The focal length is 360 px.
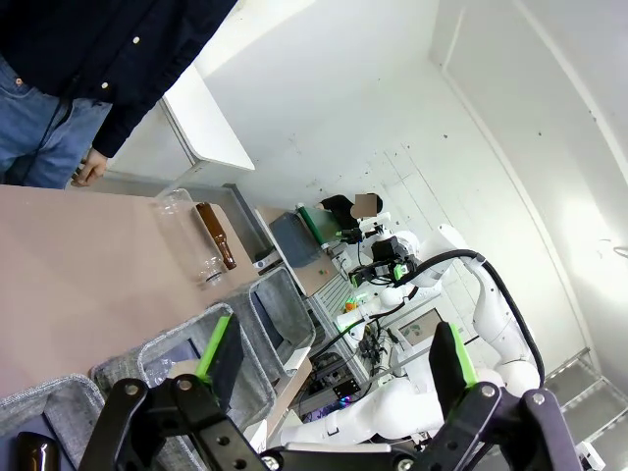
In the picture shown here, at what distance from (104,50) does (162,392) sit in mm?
603

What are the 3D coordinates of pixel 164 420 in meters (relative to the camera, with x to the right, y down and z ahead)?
(-0.040, 0.050, 0.086)

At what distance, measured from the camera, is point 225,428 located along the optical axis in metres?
0.078

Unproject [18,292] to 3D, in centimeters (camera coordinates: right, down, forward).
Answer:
(-40.5, 7.0, 38.1)

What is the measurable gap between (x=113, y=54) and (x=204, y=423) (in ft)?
2.046

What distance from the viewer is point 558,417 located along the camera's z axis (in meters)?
0.071

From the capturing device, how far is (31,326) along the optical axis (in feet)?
1.232

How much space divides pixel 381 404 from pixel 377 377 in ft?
1.700

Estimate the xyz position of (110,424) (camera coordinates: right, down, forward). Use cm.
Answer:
(-5.0, 4.7, 7.4)

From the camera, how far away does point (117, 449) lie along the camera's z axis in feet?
0.218

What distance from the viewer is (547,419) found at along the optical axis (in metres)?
0.071

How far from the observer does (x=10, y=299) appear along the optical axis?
1.184ft

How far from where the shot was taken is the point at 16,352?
0.324 m

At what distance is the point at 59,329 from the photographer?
16.75 inches

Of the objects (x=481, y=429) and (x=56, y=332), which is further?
(x=56, y=332)

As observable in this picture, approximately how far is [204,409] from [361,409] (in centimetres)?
75.7

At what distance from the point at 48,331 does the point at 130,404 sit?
46.1cm

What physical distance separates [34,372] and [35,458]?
136 millimetres

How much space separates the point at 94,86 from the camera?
512 mm
